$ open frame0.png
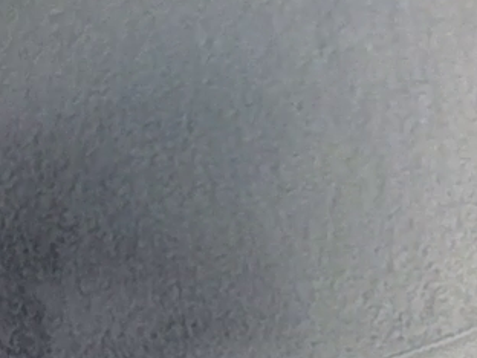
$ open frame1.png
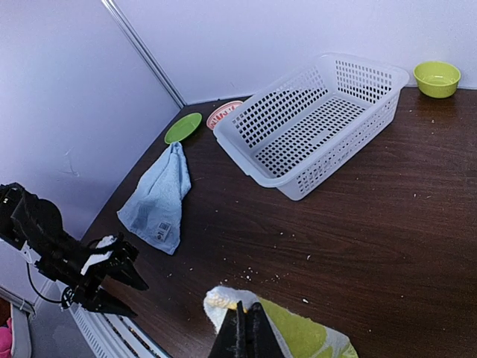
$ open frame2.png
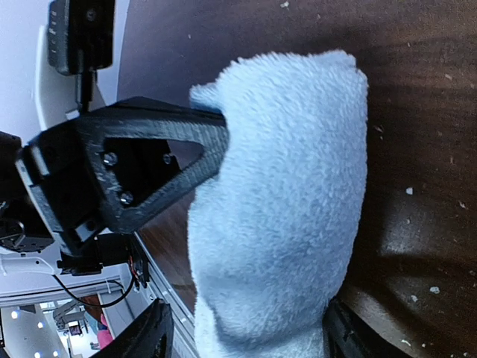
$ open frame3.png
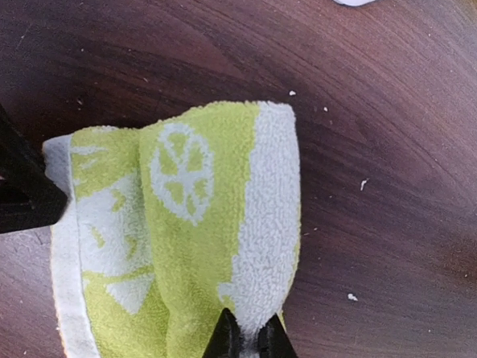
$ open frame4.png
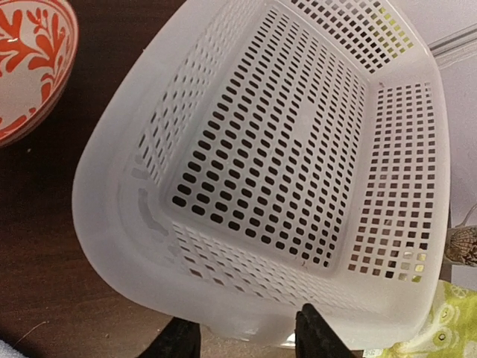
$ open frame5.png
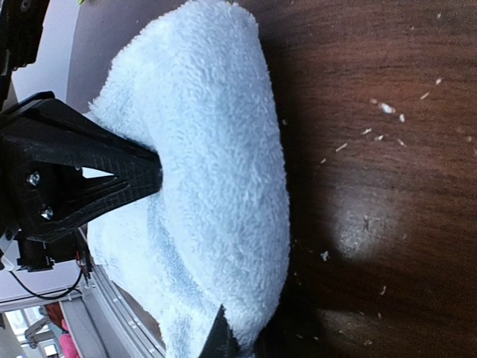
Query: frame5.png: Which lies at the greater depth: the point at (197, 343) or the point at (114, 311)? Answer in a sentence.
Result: The point at (114, 311) is the more distant one.
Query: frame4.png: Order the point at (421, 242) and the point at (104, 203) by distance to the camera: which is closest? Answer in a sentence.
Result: The point at (104, 203) is the nearer one.
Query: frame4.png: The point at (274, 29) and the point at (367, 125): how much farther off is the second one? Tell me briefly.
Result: Roughly 2 inches farther from the camera.
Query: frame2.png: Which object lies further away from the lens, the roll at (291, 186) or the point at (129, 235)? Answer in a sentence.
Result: The point at (129, 235) is deeper.
